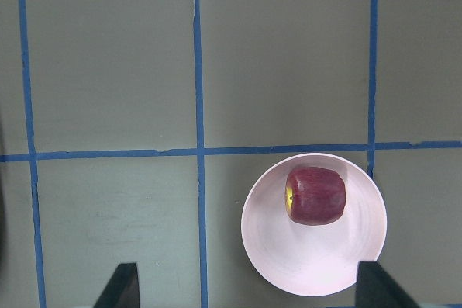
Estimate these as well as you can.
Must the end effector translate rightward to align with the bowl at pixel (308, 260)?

Yes

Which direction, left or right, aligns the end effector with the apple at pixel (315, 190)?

Right.

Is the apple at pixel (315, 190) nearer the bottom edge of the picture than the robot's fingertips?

No.

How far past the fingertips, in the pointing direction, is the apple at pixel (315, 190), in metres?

I'd say 0.28 metres.

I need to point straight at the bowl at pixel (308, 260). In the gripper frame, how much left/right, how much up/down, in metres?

Move the gripper 0.11 metres right and 0.14 metres down.

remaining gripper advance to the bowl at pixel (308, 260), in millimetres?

I'd say 337 millimetres.

